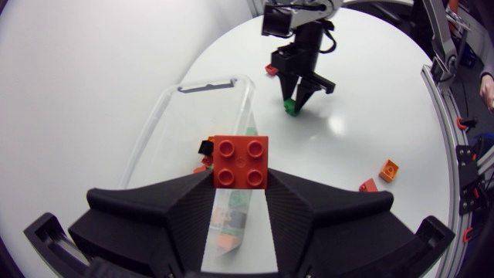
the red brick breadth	0.031m
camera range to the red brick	0.100m
